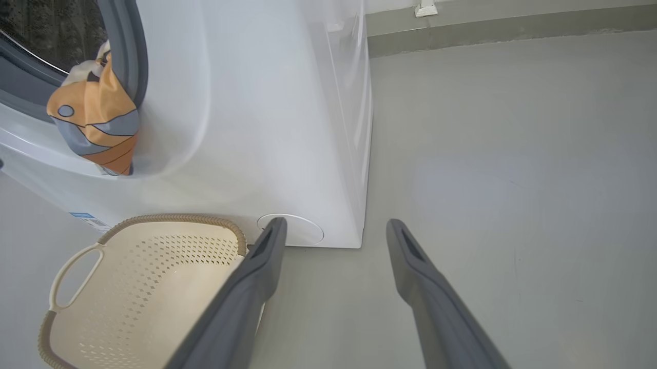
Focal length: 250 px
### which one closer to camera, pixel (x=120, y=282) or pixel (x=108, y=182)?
pixel (x=108, y=182)

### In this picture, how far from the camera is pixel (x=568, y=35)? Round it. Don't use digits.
sixty-eight centimetres

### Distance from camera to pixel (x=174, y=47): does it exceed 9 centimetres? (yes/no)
yes

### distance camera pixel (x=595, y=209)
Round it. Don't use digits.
thirty-eight centimetres

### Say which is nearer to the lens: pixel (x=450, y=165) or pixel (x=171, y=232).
pixel (x=171, y=232)

